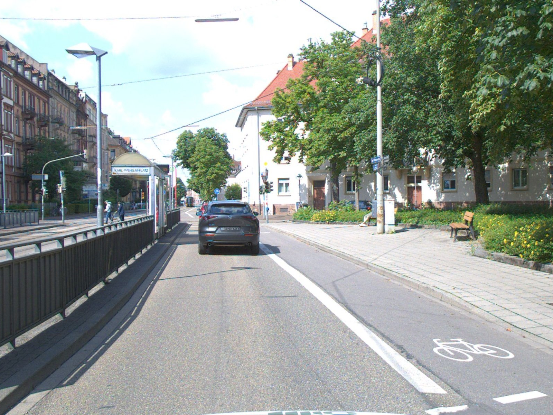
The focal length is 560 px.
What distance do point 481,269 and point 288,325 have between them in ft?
18.4

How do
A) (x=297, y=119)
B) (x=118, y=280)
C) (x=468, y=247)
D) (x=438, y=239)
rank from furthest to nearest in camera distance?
1. (x=297, y=119)
2. (x=438, y=239)
3. (x=468, y=247)
4. (x=118, y=280)

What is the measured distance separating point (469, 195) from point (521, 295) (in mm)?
39757

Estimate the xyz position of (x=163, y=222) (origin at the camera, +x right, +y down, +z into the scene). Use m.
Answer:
(-4.64, 0.58, 22.93)

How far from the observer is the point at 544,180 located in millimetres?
41587

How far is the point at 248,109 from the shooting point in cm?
5520

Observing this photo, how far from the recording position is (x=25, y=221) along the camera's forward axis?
35.9 metres

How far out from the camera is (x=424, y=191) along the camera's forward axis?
48926mm

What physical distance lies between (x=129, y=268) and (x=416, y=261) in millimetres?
6472

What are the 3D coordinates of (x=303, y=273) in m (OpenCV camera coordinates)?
(0.57, 1.35, 12.00)

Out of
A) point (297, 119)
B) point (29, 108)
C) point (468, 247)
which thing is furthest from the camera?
point (29, 108)

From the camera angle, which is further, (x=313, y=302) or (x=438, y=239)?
(x=438, y=239)

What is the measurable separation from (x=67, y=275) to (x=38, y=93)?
2933 inches

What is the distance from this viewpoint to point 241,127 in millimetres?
64807

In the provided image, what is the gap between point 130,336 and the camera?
21.1 feet

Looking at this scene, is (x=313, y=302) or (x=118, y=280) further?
(x=118, y=280)

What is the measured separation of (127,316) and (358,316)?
3.14m

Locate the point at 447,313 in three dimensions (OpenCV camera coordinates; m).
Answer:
(2.41, 1.43, 7.87)

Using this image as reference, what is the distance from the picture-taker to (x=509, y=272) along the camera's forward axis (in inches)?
417

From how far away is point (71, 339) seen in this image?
582 cm

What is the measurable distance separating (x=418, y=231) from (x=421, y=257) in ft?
28.4

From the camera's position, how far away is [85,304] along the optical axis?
771 cm

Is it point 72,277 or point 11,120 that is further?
point 11,120
